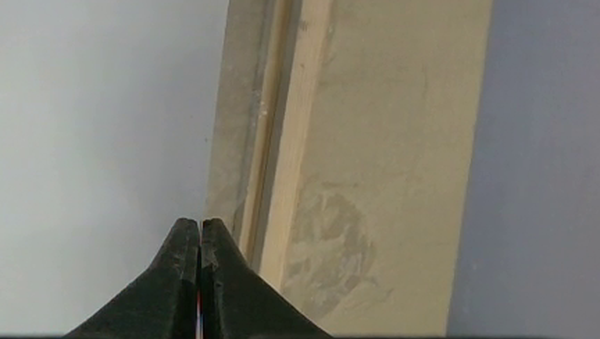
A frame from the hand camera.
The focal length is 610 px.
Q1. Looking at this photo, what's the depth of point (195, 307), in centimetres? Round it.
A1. 9 centimeters

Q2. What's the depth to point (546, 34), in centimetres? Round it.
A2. 35 centimeters

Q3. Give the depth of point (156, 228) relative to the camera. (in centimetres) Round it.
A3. 26 centimeters

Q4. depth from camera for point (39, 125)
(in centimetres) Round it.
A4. 22 centimeters

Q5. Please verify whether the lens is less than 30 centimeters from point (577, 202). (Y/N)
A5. N

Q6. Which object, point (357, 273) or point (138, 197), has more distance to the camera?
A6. point (357, 273)

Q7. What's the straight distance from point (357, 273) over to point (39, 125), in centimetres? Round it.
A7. 20 centimeters

